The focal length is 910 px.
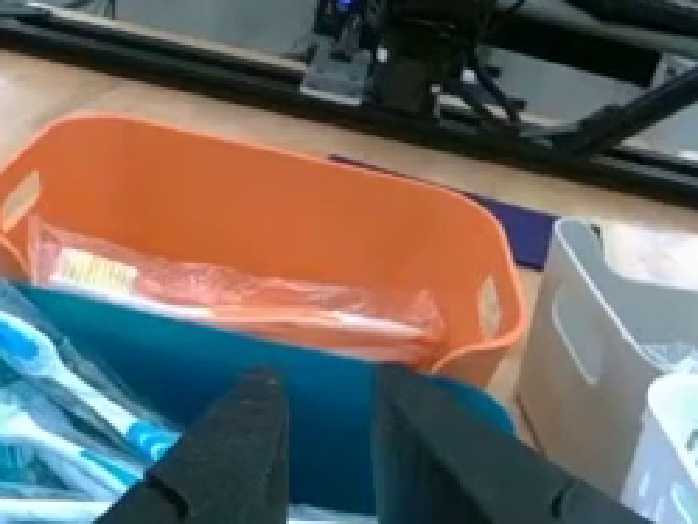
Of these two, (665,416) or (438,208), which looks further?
(438,208)

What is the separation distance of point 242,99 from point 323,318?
15.59 inches

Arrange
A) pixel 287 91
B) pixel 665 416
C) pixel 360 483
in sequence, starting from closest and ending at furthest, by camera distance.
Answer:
pixel 665 416 < pixel 360 483 < pixel 287 91

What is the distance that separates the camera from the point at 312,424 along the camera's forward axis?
1.030 feet

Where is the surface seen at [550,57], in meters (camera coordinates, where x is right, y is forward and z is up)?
(0.237, 1.120, 0.246)

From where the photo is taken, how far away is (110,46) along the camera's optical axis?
0.75 metres

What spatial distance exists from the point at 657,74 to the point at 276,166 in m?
0.80

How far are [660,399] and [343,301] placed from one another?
0.17 meters

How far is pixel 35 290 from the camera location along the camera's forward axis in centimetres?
28.7

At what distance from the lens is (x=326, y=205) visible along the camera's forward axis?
0.43 m

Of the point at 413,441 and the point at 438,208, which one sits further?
the point at 438,208

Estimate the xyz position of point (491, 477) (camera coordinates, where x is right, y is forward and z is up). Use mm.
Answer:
(11, 78, -18)

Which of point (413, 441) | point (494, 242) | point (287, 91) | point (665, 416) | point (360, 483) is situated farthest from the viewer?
point (287, 91)

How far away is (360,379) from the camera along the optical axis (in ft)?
1.00

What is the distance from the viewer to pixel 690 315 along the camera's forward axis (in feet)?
1.47

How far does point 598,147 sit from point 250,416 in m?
0.70

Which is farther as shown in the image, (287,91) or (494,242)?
(287,91)

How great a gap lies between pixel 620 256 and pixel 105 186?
0.36 meters

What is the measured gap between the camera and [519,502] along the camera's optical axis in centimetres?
7.3

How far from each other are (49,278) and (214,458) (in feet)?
0.78

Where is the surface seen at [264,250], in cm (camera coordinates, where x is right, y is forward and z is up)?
(-4.2, 43.9, 0.6)

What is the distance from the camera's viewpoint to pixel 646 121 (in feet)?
2.41

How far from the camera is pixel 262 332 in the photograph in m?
0.36
